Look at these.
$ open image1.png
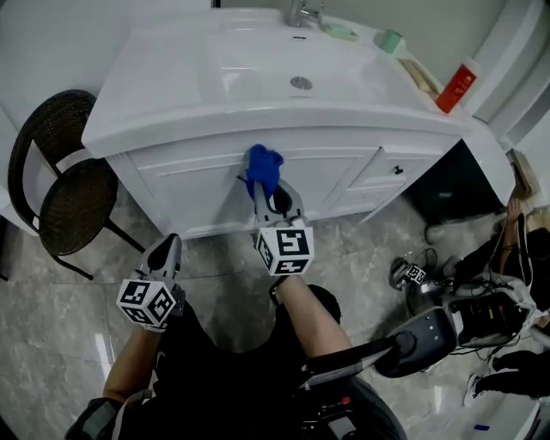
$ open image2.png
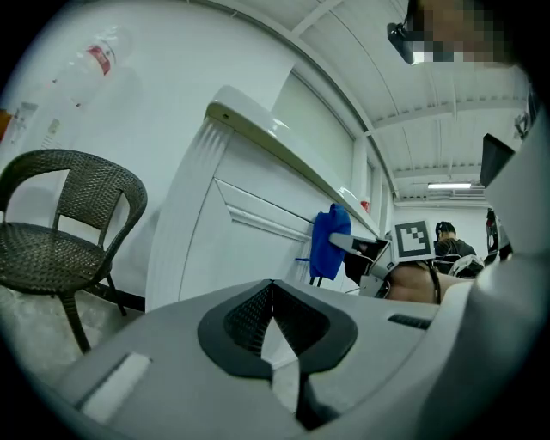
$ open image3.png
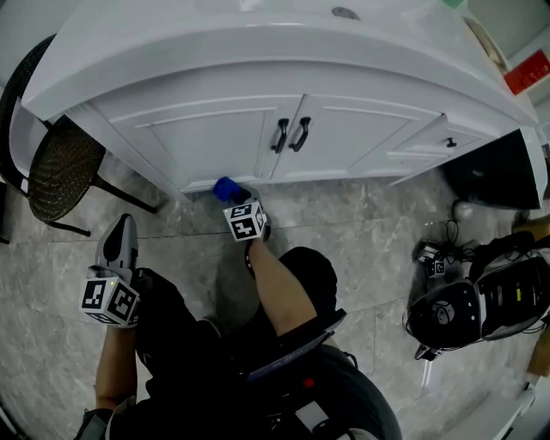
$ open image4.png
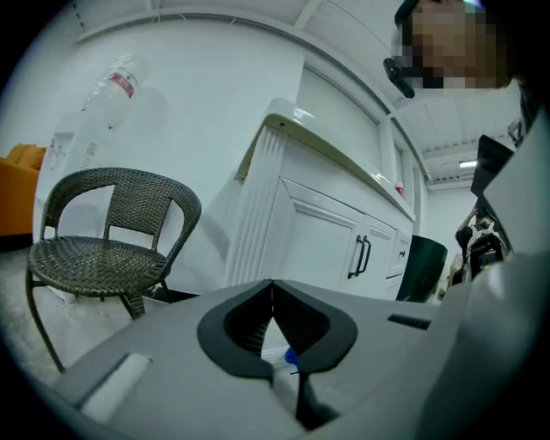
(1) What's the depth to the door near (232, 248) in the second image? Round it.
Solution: 8in
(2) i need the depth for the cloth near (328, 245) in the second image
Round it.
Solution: 11in
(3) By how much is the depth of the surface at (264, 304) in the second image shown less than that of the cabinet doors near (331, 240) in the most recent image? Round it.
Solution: 8in
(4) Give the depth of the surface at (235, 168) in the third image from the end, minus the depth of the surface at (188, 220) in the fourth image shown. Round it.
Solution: -6in
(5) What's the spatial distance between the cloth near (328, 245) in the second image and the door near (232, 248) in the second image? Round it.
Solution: 8in
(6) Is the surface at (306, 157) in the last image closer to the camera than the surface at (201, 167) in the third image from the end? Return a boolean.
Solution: False
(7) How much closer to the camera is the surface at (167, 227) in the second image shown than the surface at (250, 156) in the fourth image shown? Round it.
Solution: 8in
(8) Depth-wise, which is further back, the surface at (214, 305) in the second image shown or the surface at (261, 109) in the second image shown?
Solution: The surface at (261, 109) in the second image shown
